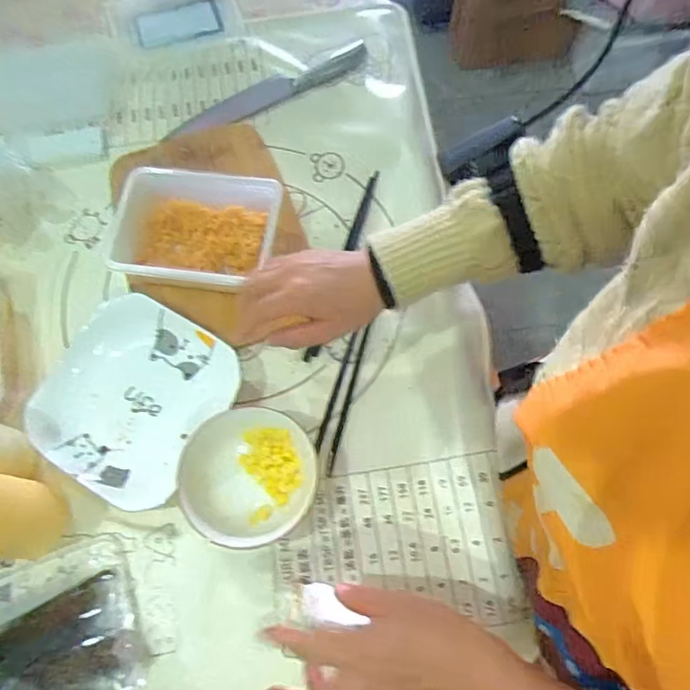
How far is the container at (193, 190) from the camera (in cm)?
55.9
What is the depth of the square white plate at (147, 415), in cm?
51.6
